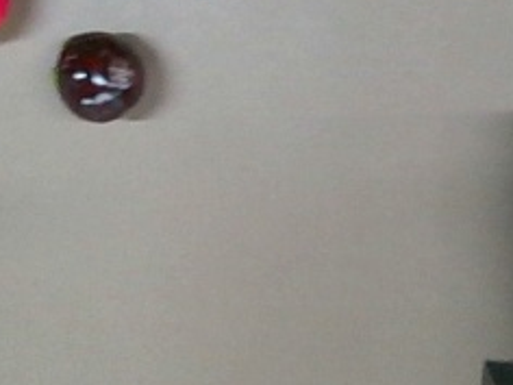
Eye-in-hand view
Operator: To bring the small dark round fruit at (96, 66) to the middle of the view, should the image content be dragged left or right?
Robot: right
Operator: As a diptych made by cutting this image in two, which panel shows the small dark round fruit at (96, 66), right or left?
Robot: left
